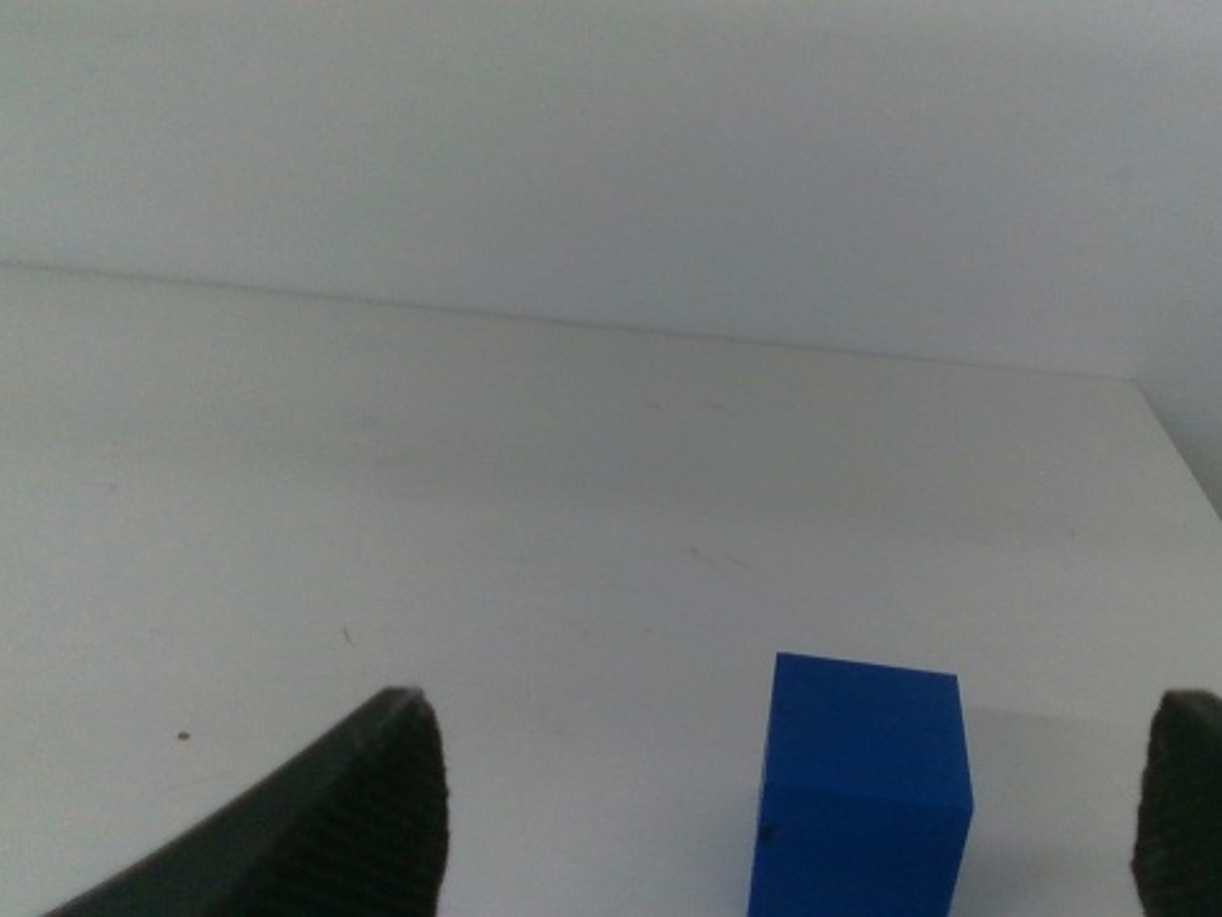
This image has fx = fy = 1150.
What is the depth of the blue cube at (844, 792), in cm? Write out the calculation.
Physical size ≈ 4.8 cm
Edge pixels: (761, 783), (973, 807)
Size in the image = √((973 − 761)² + (807 − 783)²) = 213 px
Depth = focal length × physical size ÷ size in the image = 1150 × 4.8 ÷ 213 = 25.9 cm
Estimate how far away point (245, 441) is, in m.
0.50
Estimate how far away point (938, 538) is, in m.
0.47
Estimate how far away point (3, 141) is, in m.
0.62
